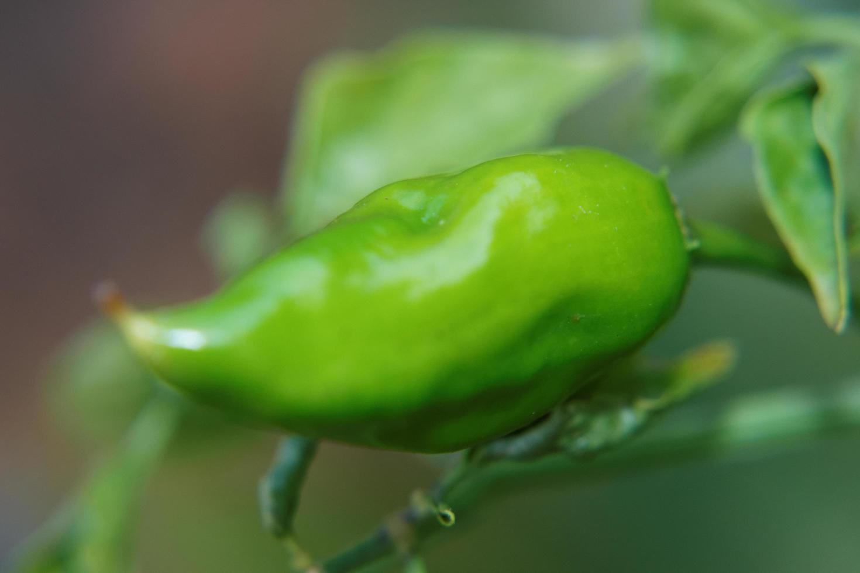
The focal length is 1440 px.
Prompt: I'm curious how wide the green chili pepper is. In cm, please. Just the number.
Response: 1.9

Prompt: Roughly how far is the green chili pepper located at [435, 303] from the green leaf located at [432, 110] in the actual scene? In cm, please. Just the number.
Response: 6.7

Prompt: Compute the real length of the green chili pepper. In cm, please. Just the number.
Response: 3.8

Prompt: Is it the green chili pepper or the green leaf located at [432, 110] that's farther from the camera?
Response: green leaf

